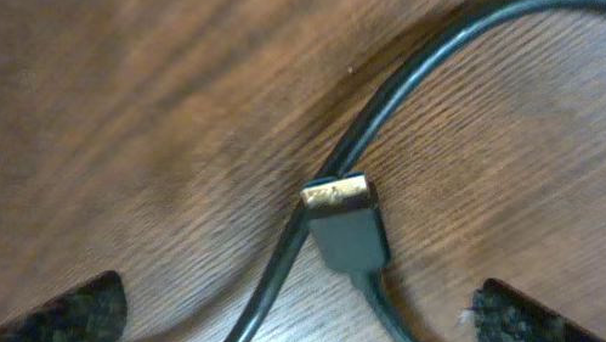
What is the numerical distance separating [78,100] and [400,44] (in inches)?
3.47

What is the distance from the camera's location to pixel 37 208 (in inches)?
4.84

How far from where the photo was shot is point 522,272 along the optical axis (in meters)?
0.107

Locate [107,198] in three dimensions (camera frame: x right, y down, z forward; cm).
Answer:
(-5.8, 0.8, 11.8)

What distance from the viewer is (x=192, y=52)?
0.101 metres

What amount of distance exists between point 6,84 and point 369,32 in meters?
0.102

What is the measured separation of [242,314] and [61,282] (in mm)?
64

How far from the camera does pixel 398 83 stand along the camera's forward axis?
0.299ft

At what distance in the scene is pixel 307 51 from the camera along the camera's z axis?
9.7 cm

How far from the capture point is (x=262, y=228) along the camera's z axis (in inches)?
4.49

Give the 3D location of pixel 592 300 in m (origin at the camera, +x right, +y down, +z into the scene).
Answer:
(0.079, 0.035, 0.107)

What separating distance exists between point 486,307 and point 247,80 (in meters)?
0.081

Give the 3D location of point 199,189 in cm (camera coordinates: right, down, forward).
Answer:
(-2.9, 0.5, 11.3)

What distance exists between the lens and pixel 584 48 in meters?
0.088

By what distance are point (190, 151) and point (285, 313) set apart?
5.7 cm

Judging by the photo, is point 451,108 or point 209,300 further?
point 209,300

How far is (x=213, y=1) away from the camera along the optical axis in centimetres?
9.6

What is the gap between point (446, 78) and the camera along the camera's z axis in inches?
3.71

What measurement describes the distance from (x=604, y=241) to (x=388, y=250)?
0.060 metres

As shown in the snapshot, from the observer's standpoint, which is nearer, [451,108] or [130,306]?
[451,108]

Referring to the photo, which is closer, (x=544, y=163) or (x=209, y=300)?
(x=544, y=163)
